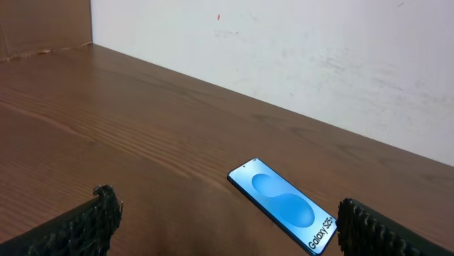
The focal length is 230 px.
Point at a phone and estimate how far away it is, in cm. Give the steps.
Location: (303, 220)
Opposite edges: (243, 164), (328, 242)
Size in pixels = √((328 − 243)² + (242 − 164)²) = 115 px
Actual size ≈ 15.3 cm
Depth = focal length × actual size / size in pixels = 230 × 15.3 / 115 = 30.6 cm
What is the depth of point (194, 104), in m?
0.503
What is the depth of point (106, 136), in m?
0.349
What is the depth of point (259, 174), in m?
0.354
